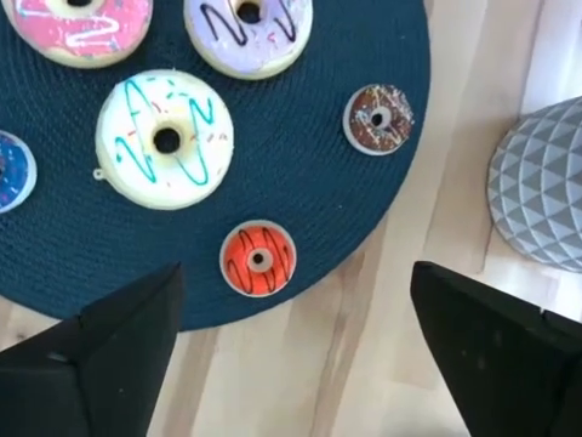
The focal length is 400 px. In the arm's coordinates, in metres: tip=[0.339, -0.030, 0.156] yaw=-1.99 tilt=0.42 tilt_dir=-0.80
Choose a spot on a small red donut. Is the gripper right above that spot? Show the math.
Small red donut: at (260, 259)
Spot straight below the gripper: (248, 251)
Error right in the picture ≈ 0.009 m
Error up in the picture ≈ -0.005 m
Picture right, in the arm's axes = (cos(yaw), sin(yaw)) = (cos(-1.99), sin(-1.99)) = (-0.407, -0.913)
Picture up, in the arm's axes = (-sin(yaw), cos(yaw)) = (0.913, -0.407)
Move = error right × picture right + error up × picture up = 0.009 × (-0.407, -0.913) + (-0.005) × (0.913, -0.407) = (-0.008, -0.006) m
Goal = tip + move = (0.339, -0.030) + (-0.008, -0.006) = (0.331, -0.036) m
Length of the move = √((-0.008)² + (-0.006)²) = 0.010 m
Lined up (within 0.02 m)? 0.010 < 0.02, so yes
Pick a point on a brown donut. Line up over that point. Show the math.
Brown donut: at (378, 118)
Spot straight below the gripper: (248, 251)
Error right in the picture ≈ 0.090 m
Error up in the picture ≈ 0.090 m
Picture right, in the arm's axes = (cos(yaw), sin(yaw)) = (cos(-1.99), sin(-1.99)) = (-0.407, -0.913)
Picture up, in the arm's axes = (-sin(yaw), cos(yaw)) = (0.913, -0.407)
Move = error right × picture right + error up × picture up = 0.090 × (-0.407, -0.913) + 0.090 × (0.913, -0.407) = (0.046, -0.119) m
Goal = tip + move = (0.339, -0.030) + (0.046, -0.119) = (0.385, -0.149) m
Length of the move = √(0.046² + (-0.119)²) = 0.128 m
Lined up before the move (within 0.02 m)? 0.128 ≥ 0.02, so no
